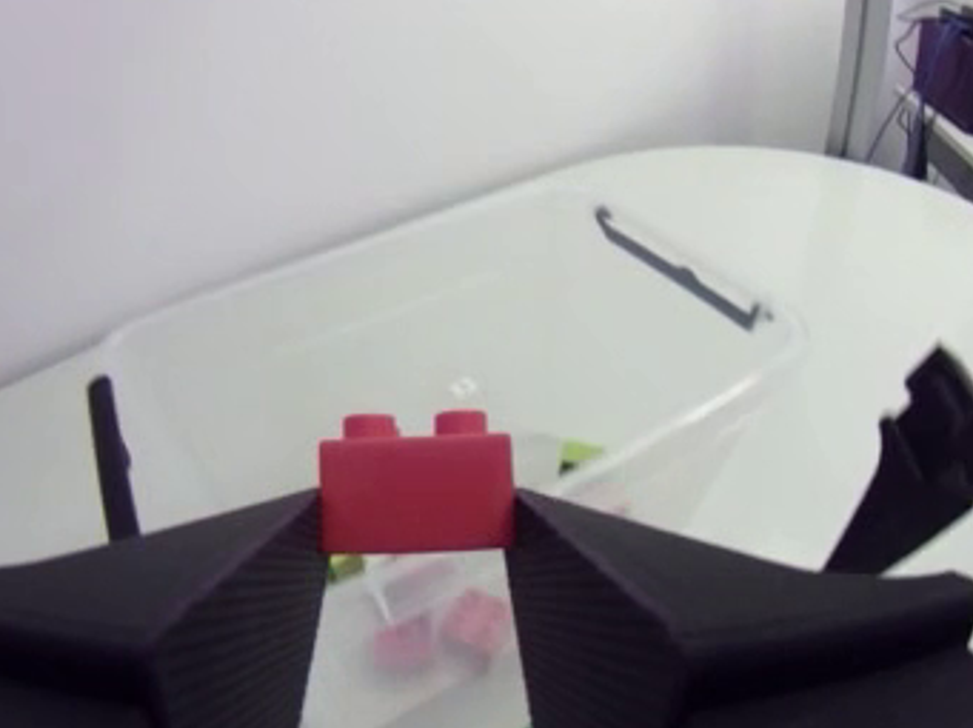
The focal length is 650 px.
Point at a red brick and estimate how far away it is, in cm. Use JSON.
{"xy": [418, 486], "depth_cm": 10.4}
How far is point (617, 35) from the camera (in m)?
0.768
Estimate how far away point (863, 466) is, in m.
0.380
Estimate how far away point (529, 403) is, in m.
0.425
